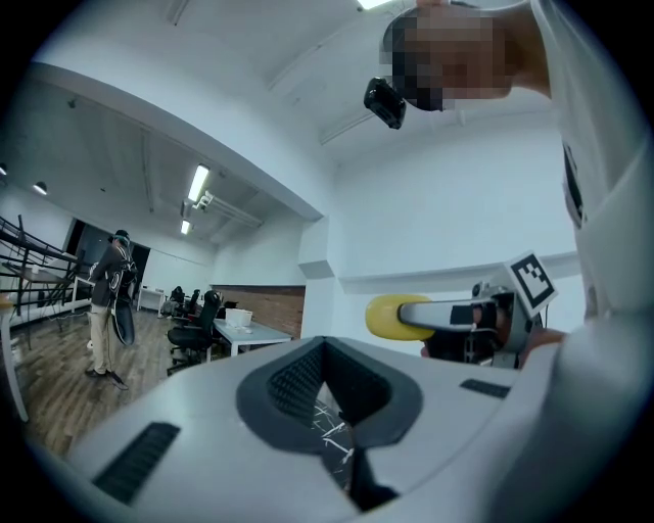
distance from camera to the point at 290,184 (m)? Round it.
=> 1.3 m
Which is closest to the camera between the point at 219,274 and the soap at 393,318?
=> The soap at 393,318
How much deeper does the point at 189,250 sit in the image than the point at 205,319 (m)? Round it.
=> 2.8 m
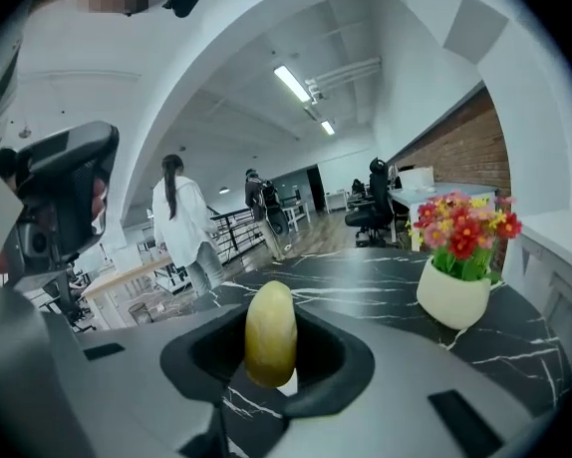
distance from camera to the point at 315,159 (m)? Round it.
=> 5.3 m
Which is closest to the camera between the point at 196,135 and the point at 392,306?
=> The point at 392,306
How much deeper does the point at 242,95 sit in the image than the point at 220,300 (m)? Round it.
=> 2.0 m
